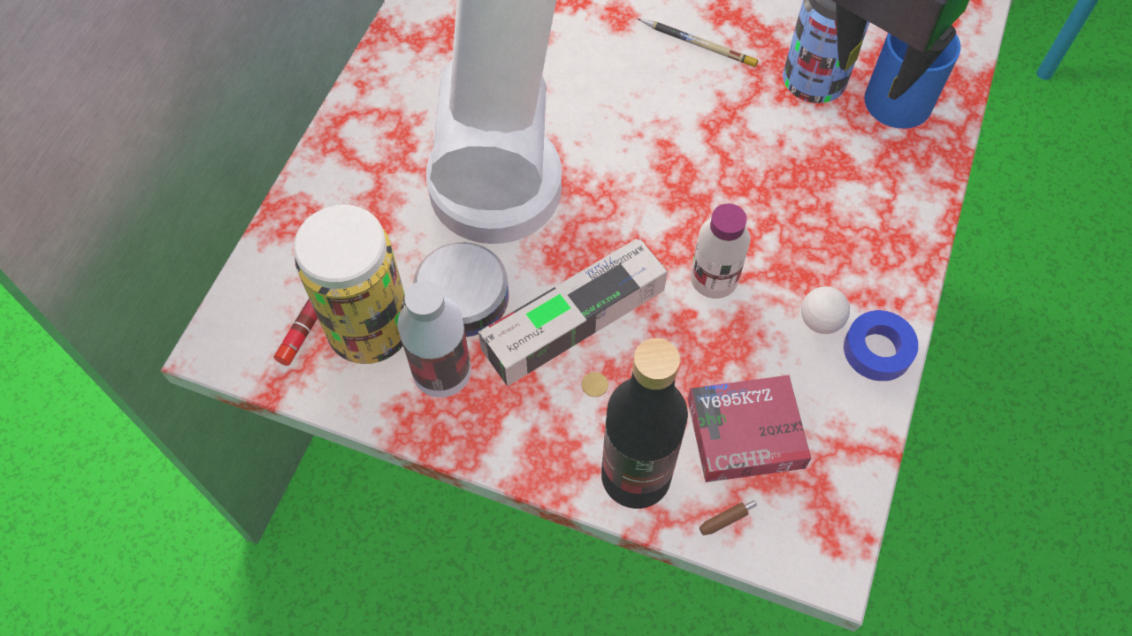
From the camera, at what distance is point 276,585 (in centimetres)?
149.3

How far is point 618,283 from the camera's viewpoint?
94.9 centimetres

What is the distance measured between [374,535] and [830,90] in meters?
0.893

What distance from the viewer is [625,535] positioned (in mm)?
880

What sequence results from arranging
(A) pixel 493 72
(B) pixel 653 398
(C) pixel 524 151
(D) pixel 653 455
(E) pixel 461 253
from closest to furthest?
1. (B) pixel 653 398
2. (D) pixel 653 455
3. (A) pixel 493 72
4. (C) pixel 524 151
5. (E) pixel 461 253

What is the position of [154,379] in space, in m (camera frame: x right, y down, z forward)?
(-0.427, 0.064, 1.102)

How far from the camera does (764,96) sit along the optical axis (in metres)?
1.095

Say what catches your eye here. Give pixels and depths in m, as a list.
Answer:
- ball (825,310): 0.934 m
- bottle (721,252): 0.918 m

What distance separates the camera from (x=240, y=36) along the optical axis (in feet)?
3.450

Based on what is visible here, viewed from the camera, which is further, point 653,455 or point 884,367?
point 884,367

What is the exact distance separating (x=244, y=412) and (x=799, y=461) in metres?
0.751

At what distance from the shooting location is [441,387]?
0.919 m

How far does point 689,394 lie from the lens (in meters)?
0.924

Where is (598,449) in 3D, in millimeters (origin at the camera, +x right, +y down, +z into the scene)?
(28, 113, 916)

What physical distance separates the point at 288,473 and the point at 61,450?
1.157 ft

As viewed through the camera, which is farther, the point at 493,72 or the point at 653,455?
the point at 493,72

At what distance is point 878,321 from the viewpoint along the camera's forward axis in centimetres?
95.2

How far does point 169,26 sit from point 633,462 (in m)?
0.560
